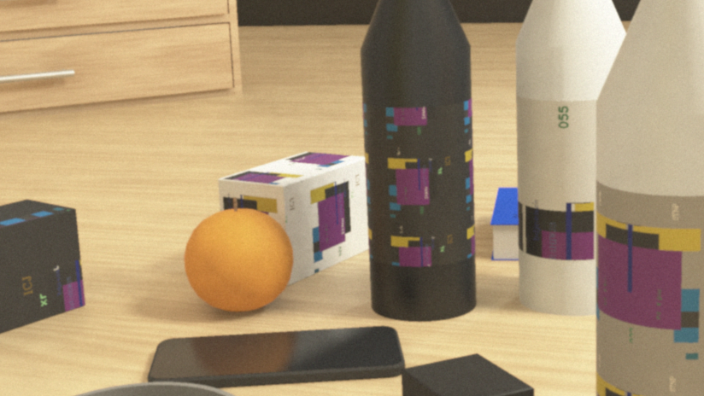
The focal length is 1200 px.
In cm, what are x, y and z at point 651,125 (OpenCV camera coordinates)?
(13.0, -3.1, 52.0)

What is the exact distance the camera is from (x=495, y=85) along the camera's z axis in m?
1.931

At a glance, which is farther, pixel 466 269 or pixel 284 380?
pixel 466 269

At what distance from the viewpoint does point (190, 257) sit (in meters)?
0.848

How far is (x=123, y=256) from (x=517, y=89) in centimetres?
39.2

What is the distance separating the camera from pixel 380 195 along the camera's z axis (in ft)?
2.692

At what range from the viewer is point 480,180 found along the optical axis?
4.120ft

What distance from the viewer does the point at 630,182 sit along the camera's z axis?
0.532 meters

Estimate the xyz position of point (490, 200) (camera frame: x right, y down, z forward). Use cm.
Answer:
(13.6, 0.2, 116.8)

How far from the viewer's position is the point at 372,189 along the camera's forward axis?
0.828 m

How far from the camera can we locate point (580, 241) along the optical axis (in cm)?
81.3

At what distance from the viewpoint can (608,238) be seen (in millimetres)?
550

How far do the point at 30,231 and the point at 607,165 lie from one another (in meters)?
0.465

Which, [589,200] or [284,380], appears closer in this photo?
[284,380]

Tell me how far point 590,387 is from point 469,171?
0.614 ft

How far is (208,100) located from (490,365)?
131.0cm

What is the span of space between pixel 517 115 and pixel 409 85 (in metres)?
0.087

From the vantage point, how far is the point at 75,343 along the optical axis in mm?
818

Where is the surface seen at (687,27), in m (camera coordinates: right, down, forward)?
(0.146, -0.074, 0.520)

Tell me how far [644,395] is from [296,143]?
39.18 inches
